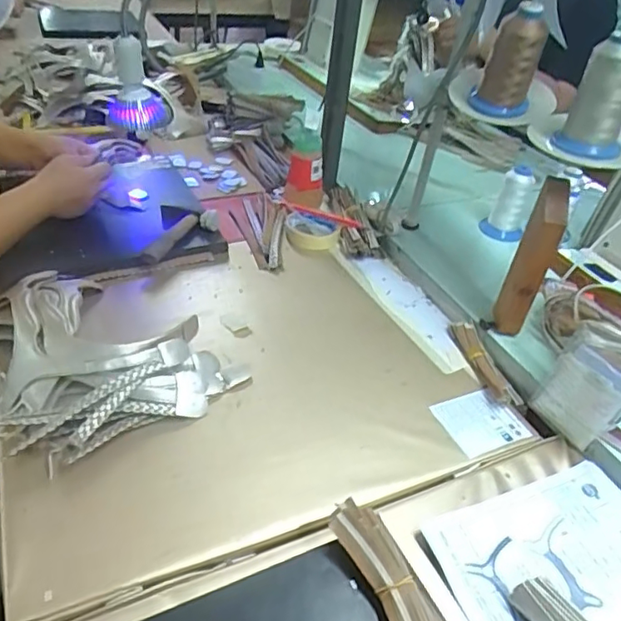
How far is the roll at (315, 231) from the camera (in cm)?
89.5
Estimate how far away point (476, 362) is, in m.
0.671
